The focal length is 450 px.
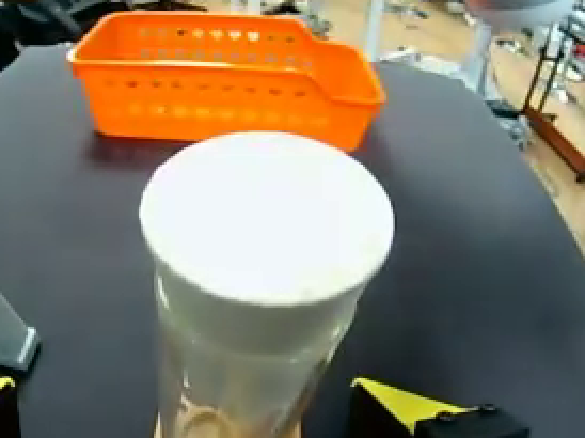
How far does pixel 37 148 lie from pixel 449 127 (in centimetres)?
47.0

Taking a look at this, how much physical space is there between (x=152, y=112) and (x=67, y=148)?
94 millimetres

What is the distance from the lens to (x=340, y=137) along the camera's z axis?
432 millimetres

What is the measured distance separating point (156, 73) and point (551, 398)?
1.338 feet

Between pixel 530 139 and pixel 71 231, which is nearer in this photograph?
pixel 71 231

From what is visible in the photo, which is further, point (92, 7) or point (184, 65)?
point (92, 7)

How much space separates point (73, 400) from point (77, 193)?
0.192m

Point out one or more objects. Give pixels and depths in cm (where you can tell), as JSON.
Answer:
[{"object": "capped test tube", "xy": [246, 372]}, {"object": "orange basket", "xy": [223, 80], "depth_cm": 37.3}]

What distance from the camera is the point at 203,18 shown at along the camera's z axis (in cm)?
46.7

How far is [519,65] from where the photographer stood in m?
3.338

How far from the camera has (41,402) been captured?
0.708 feet

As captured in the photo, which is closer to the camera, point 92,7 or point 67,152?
point 67,152

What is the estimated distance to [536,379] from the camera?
0.930 ft

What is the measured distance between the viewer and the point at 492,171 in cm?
47.5

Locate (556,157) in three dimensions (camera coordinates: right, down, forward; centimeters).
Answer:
(149.5, -32.9, 220.7)

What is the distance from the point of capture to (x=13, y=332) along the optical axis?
8.60 inches

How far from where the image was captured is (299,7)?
268.1cm

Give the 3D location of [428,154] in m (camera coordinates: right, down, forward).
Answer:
(0.149, -0.068, 0.476)
